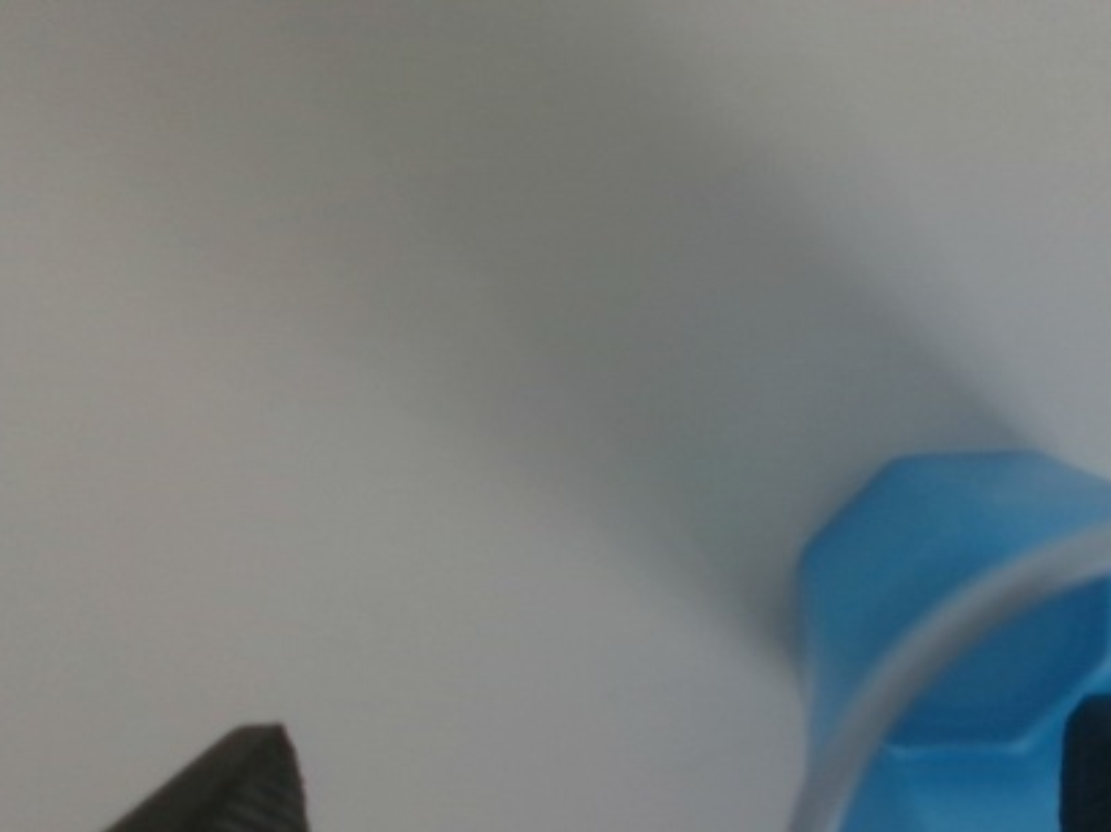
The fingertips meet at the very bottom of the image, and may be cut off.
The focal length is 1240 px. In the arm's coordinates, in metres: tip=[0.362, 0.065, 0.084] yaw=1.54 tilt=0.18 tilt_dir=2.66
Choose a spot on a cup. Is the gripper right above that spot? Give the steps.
Cup: pixel (981, 578)
Where the gripper would land: (644, 619)
Error right in the picture ≈ 0.048 m
Error up in the picture ≈ 0.005 m
Picture right, in the arm's axes = (cos(yaw), sin(yaw)) = (cos(1.54), sin(1.54)) = (0.031, 1.000)
Picture up, in the arm's axes = (-sin(yaw), cos(yaw)) = (-1.000, 0.031)
Move = error right × picture right + error up × picture up = 0.048 × (0.031, 1.000) + 0.005 × (-1.000, 0.031) = (-0.004, 0.048) m
Target = tip + move = (0.362, 0.065) + (-0.004, 0.048) = (0.358, 0.113) m
Distance to move = √((-0.004)² + 0.048²) = 0.048 m
Lined up (within 0.02 m)? 0.048 ≥ 0.02, so no
